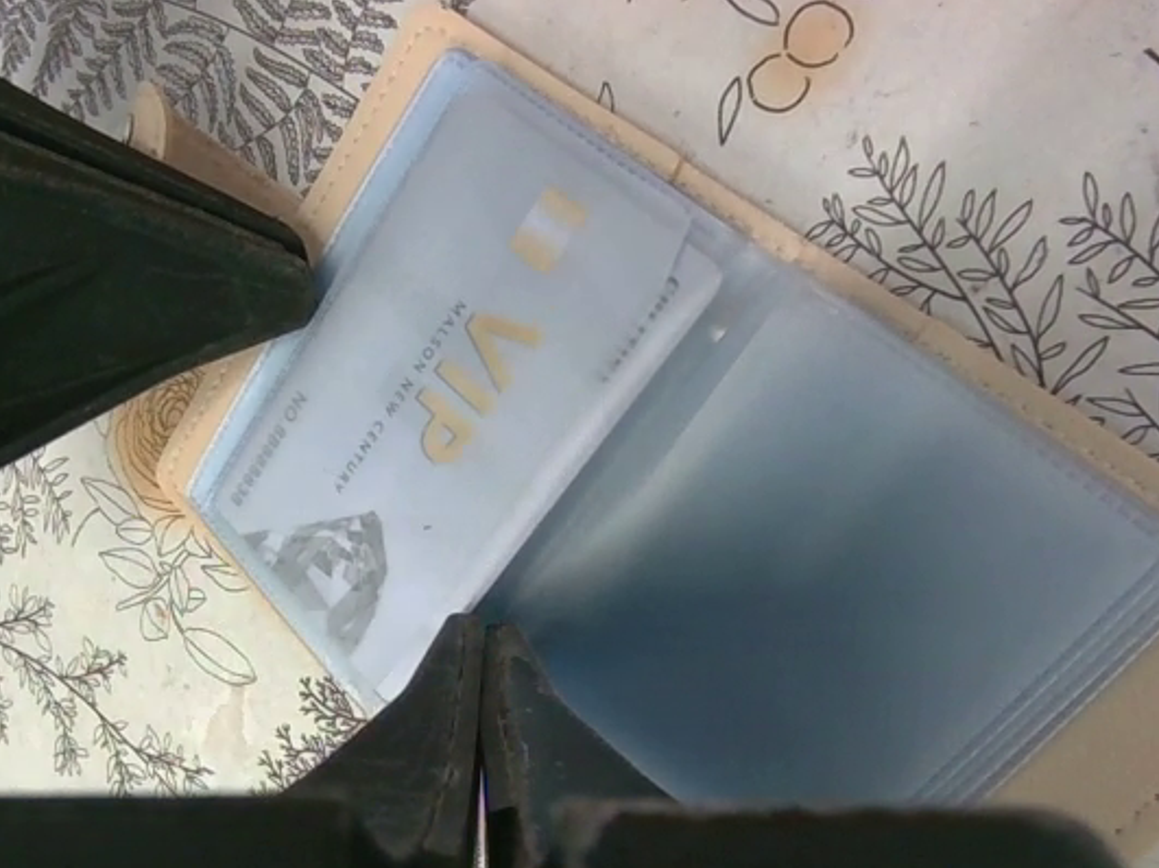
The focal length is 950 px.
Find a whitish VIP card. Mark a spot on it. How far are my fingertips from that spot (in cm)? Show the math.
Where the fingertips would meet: at (484, 642), depth ≈ 14.9 cm
Whitish VIP card: at (522, 291), depth ≈ 14.5 cm
Forward = object depth − fingertip depth = 14.5 − 14.9 = -0.4 cm
Right of the fingertips ≈ 0.6 cm
Down from the fingertips ≈ -5.4 cm
Distance = √(forward² + right² + down²) = √((-0.4)² + 0.6² + (-5.4)²) = 5.4 cm
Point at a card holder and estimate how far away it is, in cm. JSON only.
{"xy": [850, 531], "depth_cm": 12.4}
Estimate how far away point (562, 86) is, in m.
0.152
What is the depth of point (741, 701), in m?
0.131
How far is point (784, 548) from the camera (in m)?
0.128
